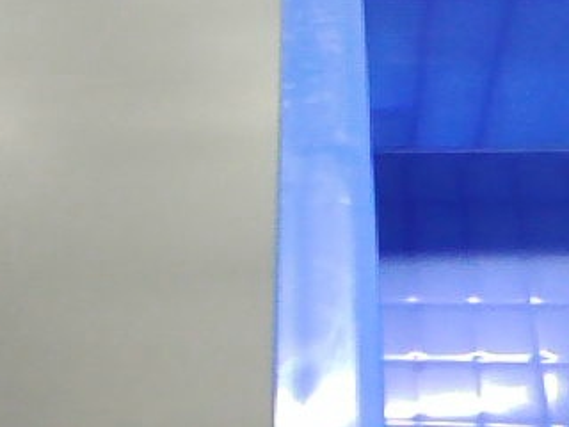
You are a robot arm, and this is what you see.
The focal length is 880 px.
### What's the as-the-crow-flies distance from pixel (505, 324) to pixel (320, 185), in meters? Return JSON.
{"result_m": 0.212}

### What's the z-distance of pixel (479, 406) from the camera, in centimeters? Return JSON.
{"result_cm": 27.1}

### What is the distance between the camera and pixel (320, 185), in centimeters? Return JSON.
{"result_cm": 10.9}

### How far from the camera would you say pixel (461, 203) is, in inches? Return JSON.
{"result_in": 13.7}

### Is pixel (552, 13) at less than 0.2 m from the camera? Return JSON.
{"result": false}

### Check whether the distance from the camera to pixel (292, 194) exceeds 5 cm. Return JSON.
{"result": true}

